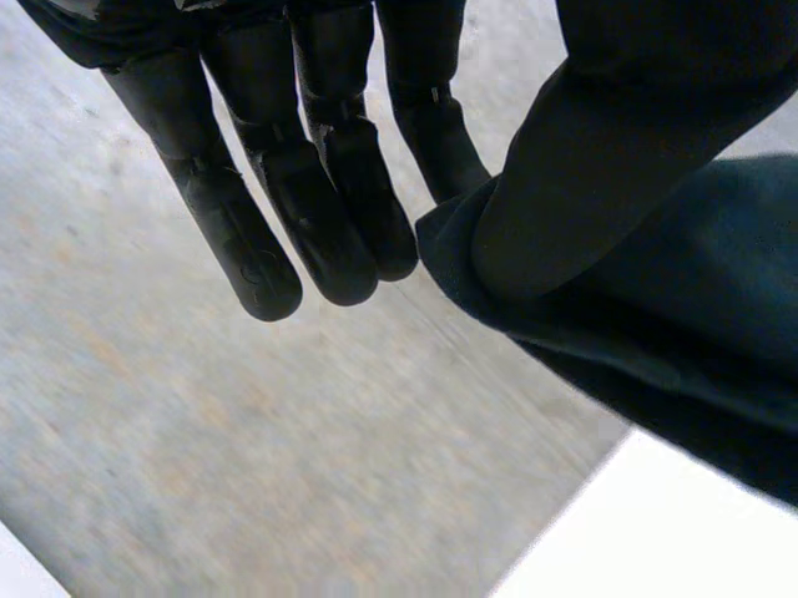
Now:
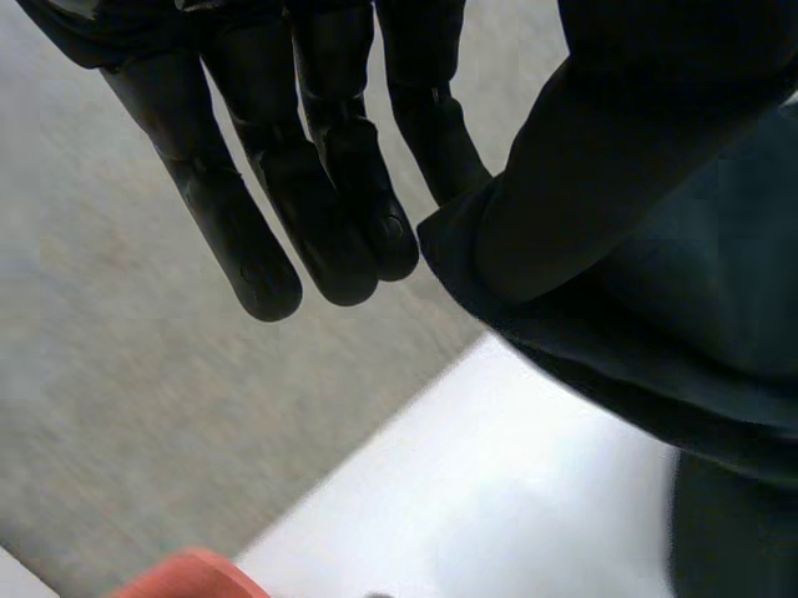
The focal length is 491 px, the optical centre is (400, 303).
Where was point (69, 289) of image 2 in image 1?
[222, 442]
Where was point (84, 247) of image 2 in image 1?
[233, 402]
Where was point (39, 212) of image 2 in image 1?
[196, 375]
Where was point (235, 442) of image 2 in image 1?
[379, 583]
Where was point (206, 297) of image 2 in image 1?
[341, 437]
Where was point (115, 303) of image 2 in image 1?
[262, 451]
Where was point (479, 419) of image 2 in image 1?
[642, 555]
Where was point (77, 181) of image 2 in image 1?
[226, 343]
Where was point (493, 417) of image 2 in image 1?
[659, 555]
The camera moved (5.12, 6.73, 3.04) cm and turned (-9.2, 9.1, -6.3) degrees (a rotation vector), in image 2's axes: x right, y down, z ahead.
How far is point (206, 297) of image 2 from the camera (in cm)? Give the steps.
Match in image 1: (341, 437)
Lens distortion: small
Without the rotation = (341, 437) rotated by (9.2, -9.1, 6.3) degrees = (252, 347)
Disparity in y = 347 - 297 = 50 px
Pixels from centre = 347 - 303 = 44 px
Depth = (focal length * move down - pixels from centre * move ahead) / disparity = (491 * 6.73 - 44 * 3.04) / 50 = (3304.43 - 133.76) / 50 = 3170.67 / 50 = 63.4 cm
